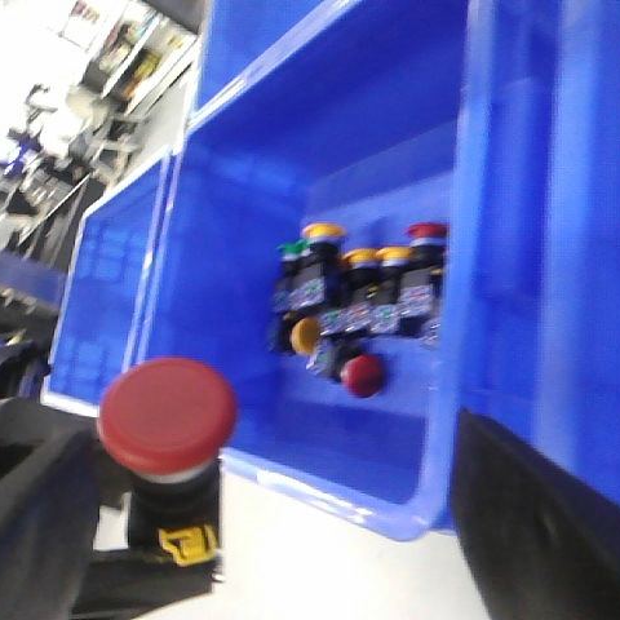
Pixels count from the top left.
In the frame, the yellow cap at 306,330 relative to the blue bin at 93,348 is on the right.
Left/right direction to push the yellow cap at 306,330 to the red button at 168,412: left.
Against the red button at 168,412, in depth from the camera, the blue bin at 93,348 is farther.
The depth of the blue bin at 93,348 relative to the yellow cap at 306,330, from the camera's perspective: farther.
